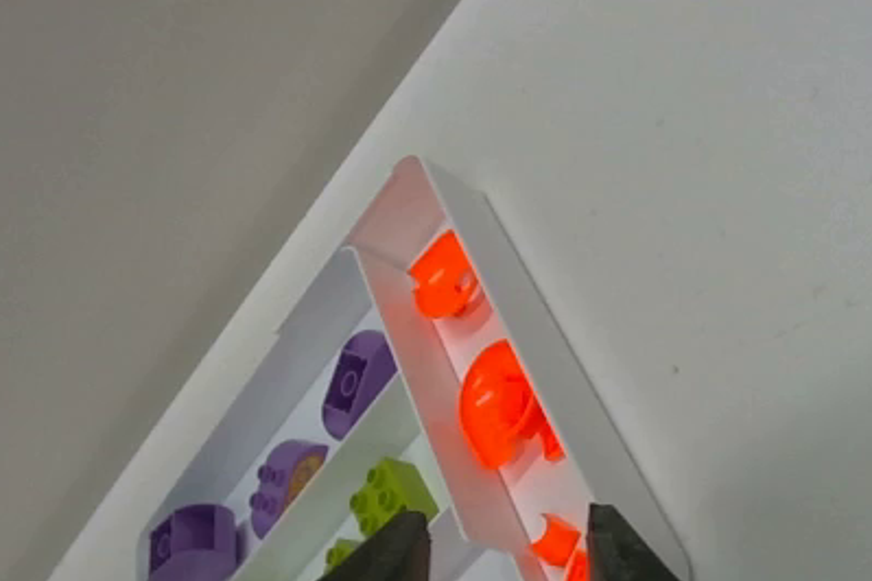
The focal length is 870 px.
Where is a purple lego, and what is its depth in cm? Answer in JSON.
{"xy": [195, 540], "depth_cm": 49.2}
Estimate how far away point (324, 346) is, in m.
0.494
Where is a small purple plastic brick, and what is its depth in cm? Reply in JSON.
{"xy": [287, 468], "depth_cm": 46.8}
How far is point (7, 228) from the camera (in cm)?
54.2
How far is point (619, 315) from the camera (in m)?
0.356
